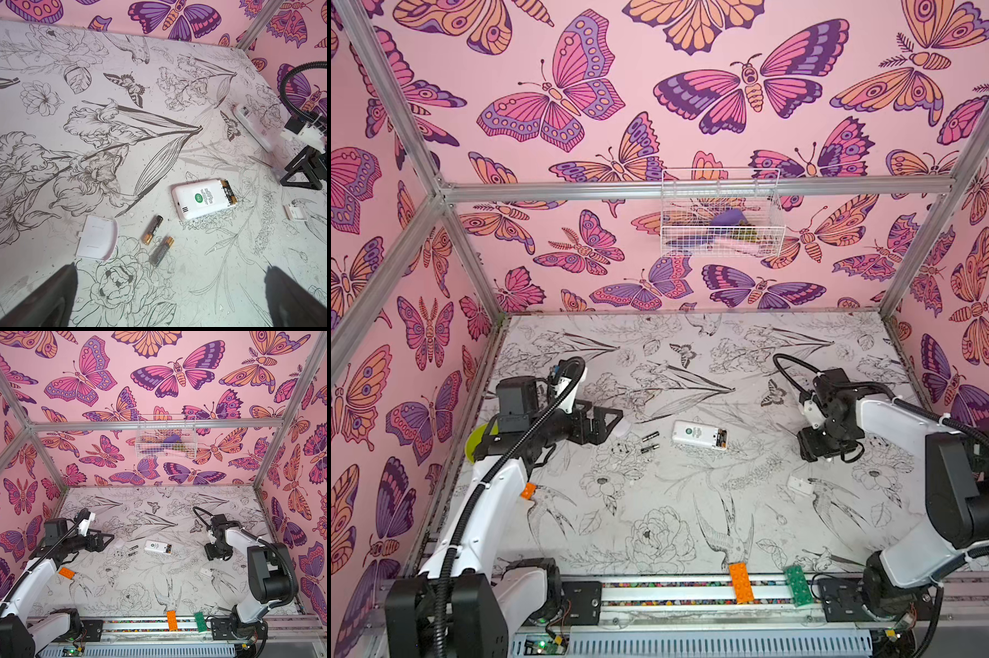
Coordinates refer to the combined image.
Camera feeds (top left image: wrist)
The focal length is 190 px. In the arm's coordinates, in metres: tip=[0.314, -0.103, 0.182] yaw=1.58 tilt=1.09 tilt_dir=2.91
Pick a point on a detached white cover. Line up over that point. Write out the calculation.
Detached white cover: at (98, 237)
Spot straight below the gripper: (107, 292)
Gap right in the image ≈ -0.021 m
Gap up in the image ≈ 0.056 m
Image right, in the arm's axes = (cos(yaw), sin(yaw)) = (cos(1.58), sin(1.58)) = (-0.009, 1.000)
Image up, in the arm's axes = (-sin(yaw), cos(yaw)) = (-1.000, -0.009)
Move = gap right * image right + gap up * image up = -0.021 * (-0.009, 1.000) + 0.056 * (-1.000, -0.009) = (-0.056, -0.022) m
Goal = tip + move = (0.314, -0.103) + (-0.056, -0.022) = (0.258, -0.125) m
Distance to move = sqrt((-0.056)^2 + (-0.022)^2) = 0.060 m
Already lined up (within 0.02 m)? 0.060 >= 0.02, so no
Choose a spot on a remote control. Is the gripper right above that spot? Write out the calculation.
Remote control: at (198, 199)
Spot straight below the gripper: (107, 292)
Gap right in the image ≈ 0.126 m
Gap up in the image ≈ 0.126 m
Image right, in the arm's axes = (cos(yaw), sin(yaw)) = (cos(1.58), sin(1.58)) = (-0.009, 1.000)
Image up, in the arm's axes = (-sin(yaw), cos(yaw)) = (-1.000, -0.009)
Move = gap right * image right + gap up * image up = 0.126 * (-0.009, 1.000) + 0.126 * (-1.000, -0.009) = (-0.127, 0.125) m
Goal = tip + move = (0.314, -0.103) + (-0.127, 0.125) = (0.187, 0.022) m
Distance to move = sqrt((-0.127)^2 + 0.125^2) = 0.178 m
Lined up (within 0.02 m)? 0.178 >= 0.02, so no
